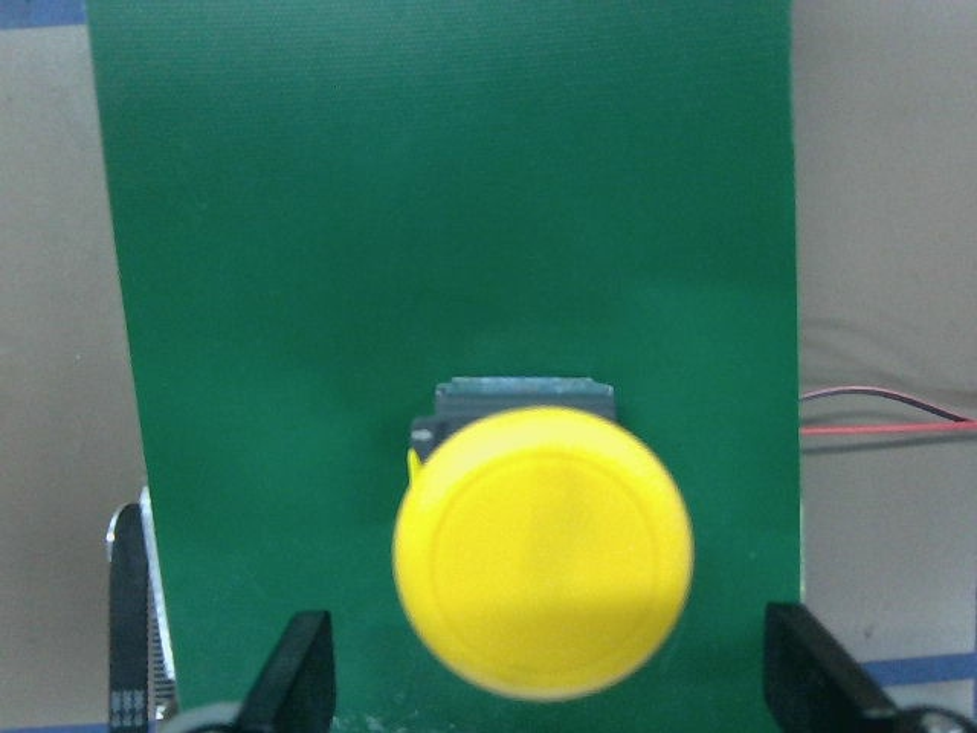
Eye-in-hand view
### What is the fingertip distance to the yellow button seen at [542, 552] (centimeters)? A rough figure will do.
Approx. 3cm

